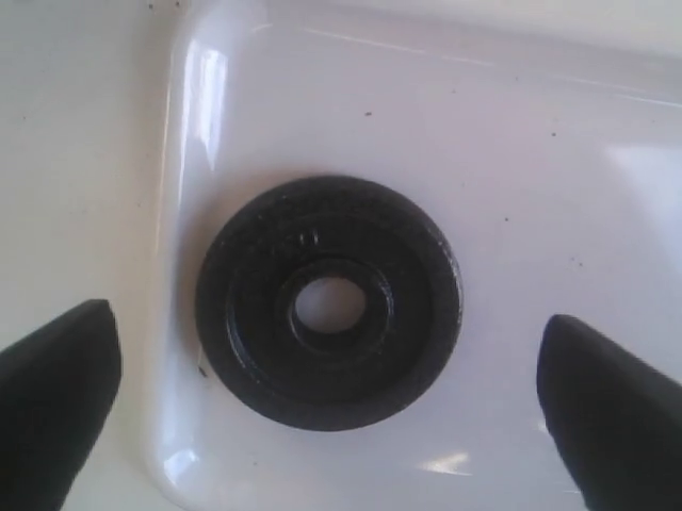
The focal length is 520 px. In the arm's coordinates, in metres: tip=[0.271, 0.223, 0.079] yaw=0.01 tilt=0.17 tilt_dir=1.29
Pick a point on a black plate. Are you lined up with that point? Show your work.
Black plate: pixel (330, 305)
Spot straight below the gripper: (325, 285)
Gap right in the picture ≈ 0.002 m
Gap up in the picture ≈ -0.007 m
Picture right, in the arm's axes = (cos(yaw), sin(yaw)) = (cos(0.01), sin(0.01)) = (1.000, 0.010)
Picture up, in the arm's axes = (-sin(yaw), cos(yaw)) = (-0.010, 1.000)
Move = gap right × picture right + gap up × picture up = 0.002 × (1.000, 0.010) + (-0.007) × (-0.010, 1.000) = (0.002, -0.007) m
Target = tip + move = (0.271, 0.223) + (0.002, -0.007) = (0.273, 0.216) m
Distance to move = √(0.002² + (-0.007)²) = 0.007 m
Lined up (within 0.02 m)? 0.007 < 0.02, so yes
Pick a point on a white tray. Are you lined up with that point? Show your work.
White tray: pixel (534, 138)
Spot straight below the gripper: (325, 285)
Gap right in the picture ≈ 0.072 m
Gap up in the picture ≈ 0.053 m
Picture right, in the arm's axes = (cos(yaw), sin(yaw)) = (cos(0.01), sin(0.01)) = (1.000, 0.010)
Picture up, in the arm's axes = (-sin(yaw), cos(yaw)) = (-0.010, 1.000)
Move = gap right × picture right + gap up × picture up = 0.072 × (1.000, 0.010) + 0.053 × (-0.010, 1.000) = (0.071, 0.054) m
Target = tip + move = (0.271, 0.223) + (0.071, 0.054) = (0.342, 0.277) m
Distance to move = √(0.071² + 0.054²) = 0.089 m
Lined up (within 0.02 m)? 0.089 ≥ 0.02, so no
